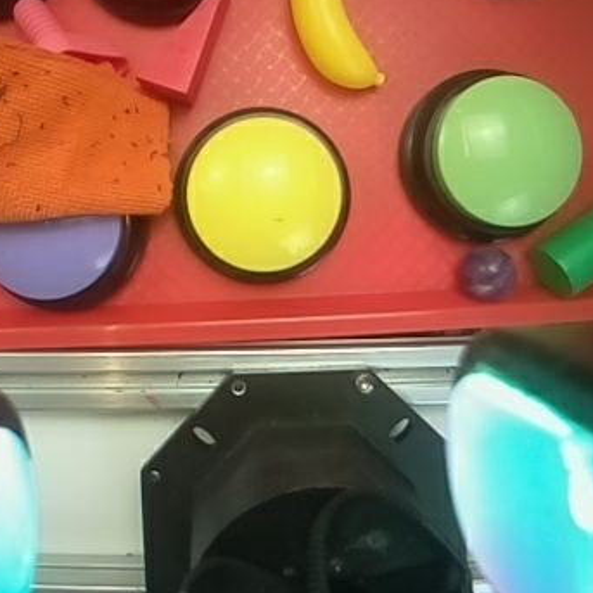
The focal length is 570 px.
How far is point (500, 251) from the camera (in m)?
0.287
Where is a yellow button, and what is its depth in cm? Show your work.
Location: (263, 191)
Endpoints: (261, 111), (261, 282)
Apparent size = 282 − 111 = 171 px
Physical size ≈ 8.1 cm
Depth = focal length × physical size ÷ apparent size = 570 × 8.1 ÷ 171 = 27.0 cm
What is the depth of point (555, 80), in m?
0.299
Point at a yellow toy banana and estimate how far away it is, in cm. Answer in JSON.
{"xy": [331, 0], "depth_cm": 27.4}
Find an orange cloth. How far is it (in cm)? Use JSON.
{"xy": [56, 135], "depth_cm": 23.7}
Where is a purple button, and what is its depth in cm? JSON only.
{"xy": [52, 258], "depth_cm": 25.9}
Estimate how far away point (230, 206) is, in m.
0.262
